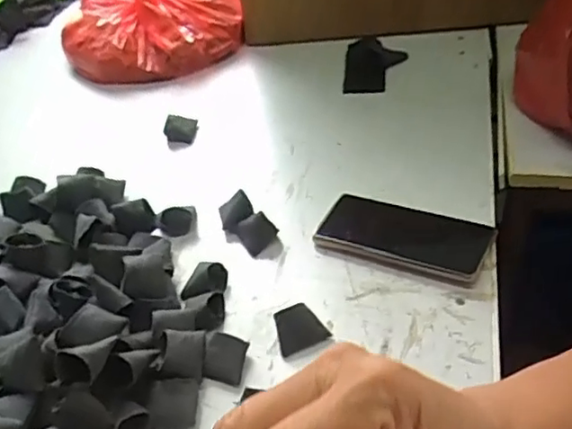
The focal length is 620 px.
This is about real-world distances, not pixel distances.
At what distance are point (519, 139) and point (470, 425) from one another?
0.53 meters

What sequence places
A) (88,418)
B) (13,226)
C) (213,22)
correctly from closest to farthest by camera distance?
(88,418), (13,226), (213,22)

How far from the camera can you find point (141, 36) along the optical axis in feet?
2.98

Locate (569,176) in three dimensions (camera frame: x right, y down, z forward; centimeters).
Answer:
(29.1, -3.9, 62.0)

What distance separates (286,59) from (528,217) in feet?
1.30

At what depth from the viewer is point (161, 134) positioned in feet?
2.55

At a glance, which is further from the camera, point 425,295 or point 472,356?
point 425,295

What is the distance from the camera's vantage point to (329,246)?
588mm

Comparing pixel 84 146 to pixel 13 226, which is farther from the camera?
pixel 84 146

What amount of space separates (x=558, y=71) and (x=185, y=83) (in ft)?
1.54

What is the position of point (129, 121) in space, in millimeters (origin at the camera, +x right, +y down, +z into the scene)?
(-198, -116, 812)

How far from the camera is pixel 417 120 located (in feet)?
2.60

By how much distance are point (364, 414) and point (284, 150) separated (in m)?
0.56

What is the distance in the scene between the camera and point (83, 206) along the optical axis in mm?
638

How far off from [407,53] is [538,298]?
0.37 m

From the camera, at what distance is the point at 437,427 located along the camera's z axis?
18.5cm

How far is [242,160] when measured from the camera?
2.370 ft

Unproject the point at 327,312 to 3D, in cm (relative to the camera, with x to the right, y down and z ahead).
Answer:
(3.7, 8.6, 53.4)

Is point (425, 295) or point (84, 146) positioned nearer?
point (425, 295)

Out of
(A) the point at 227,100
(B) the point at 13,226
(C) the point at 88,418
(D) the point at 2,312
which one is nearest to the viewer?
(C) the point at 88,418

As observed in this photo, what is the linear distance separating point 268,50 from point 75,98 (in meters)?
0.27

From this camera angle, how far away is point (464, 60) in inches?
32.55

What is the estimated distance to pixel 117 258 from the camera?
553mm
